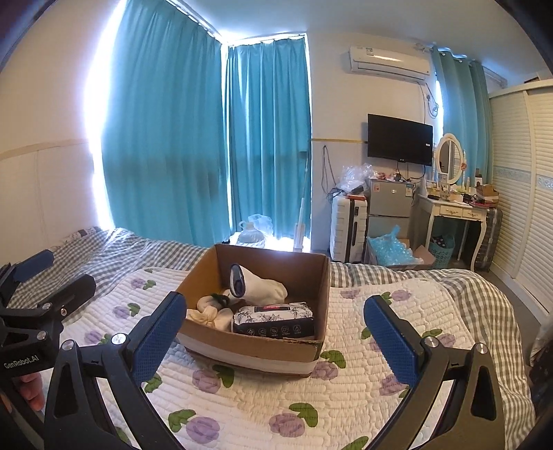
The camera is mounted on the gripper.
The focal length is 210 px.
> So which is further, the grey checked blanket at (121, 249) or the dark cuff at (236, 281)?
The grey checked blanket.
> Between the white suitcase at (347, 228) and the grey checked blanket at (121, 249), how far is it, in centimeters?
Approximately 161.6 centimeters.
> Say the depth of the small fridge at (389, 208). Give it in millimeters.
Approximately 1630 millimeters.
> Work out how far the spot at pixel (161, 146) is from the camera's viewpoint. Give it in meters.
Approximately 1.259 meters.
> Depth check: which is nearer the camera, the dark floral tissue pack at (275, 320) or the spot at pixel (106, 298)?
The dark floral tissue pack at (275, 320).
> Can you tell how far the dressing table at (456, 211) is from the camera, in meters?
Approximately 1.394 meters.
